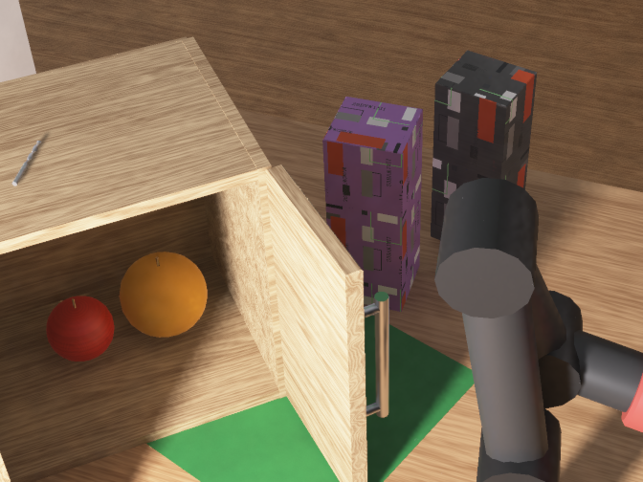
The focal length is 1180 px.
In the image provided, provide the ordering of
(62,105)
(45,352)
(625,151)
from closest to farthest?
(62,105)
(45,352)
(625,151)

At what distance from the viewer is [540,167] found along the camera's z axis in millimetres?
2498

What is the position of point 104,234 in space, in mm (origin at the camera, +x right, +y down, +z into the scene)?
(-210, -6, 1150)

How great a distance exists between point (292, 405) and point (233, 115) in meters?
0.283

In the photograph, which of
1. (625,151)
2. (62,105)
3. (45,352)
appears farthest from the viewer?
(625,151)

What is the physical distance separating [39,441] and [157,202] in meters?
0.291

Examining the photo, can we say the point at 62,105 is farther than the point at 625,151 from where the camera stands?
No

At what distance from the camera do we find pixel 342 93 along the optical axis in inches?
107.19

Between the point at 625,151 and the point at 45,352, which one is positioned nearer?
the point at 45,352

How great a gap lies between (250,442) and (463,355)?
221mm

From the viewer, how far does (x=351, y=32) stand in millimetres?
2907

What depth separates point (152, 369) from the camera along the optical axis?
111.0cm

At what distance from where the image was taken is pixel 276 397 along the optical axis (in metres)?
1.090

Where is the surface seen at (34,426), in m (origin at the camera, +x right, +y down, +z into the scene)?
(-0.257, 0.166, 1.066)

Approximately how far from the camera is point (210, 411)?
3.510ft

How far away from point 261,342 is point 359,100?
0.242 m

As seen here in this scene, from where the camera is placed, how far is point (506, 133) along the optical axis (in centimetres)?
110.6

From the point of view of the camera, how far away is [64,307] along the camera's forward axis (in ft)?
3.594

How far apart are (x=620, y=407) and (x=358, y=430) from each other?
8.55 inches

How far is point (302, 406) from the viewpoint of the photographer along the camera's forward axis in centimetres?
104.9

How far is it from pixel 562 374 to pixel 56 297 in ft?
1.852

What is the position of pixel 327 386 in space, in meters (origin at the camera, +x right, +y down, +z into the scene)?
(0.005, 0.118, 0.952)

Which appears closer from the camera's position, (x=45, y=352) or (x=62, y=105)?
(x=62, y=105)
